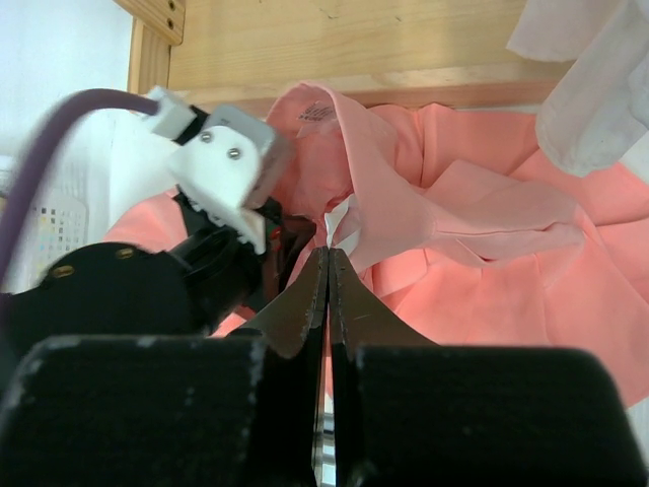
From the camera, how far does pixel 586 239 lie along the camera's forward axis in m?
0.317

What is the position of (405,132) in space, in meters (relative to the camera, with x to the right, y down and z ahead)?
(0.071, -0.106, 0.370)

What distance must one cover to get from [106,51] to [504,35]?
500mm

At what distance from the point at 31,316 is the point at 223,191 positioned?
94 mm

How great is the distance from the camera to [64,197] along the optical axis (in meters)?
0.484

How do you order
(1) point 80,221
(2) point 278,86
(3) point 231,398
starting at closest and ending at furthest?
(3) point 231,398 → (2) point 278,86 → (1) point 80,221

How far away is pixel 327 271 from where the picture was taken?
0.408 feet

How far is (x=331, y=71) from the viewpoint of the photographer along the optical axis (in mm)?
419

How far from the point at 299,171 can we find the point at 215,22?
271mm

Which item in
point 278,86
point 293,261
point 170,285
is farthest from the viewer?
point 278,86

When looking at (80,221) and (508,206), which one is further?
(80,221)

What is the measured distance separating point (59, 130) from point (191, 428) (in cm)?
14.3

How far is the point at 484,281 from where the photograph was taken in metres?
0.344

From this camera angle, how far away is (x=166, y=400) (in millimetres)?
35

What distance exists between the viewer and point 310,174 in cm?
34.2

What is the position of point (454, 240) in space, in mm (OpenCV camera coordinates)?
(103, -4, 324)

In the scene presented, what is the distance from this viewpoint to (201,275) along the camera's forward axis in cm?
22.2

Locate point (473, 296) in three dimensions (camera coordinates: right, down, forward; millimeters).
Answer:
(126, 45, 347)

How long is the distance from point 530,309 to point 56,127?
34.1cm

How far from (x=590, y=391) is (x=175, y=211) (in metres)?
0.431

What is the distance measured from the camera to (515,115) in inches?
13.69

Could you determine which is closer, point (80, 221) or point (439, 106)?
point (439, 106)

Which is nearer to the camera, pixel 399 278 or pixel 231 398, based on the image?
pixel 231 398
